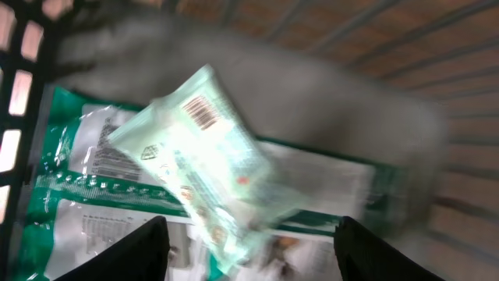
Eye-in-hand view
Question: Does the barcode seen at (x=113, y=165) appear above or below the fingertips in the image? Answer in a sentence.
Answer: The barcode seen at (x=113, y=165) appears above the fingertips in the image.

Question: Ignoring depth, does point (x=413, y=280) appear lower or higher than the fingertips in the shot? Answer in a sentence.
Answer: In the shot, point (x=413, y=280) appears lower than the fingertips.

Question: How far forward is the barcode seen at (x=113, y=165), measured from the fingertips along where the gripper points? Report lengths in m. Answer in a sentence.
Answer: Only counting the approach direction, the barcode seen at (x=113, y=165) is forward of the fingertip plane by 0.08 m.

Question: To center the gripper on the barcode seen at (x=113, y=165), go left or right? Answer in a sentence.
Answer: To line up with the barcode seen at (x=113, y=165), the gripper must shift left.

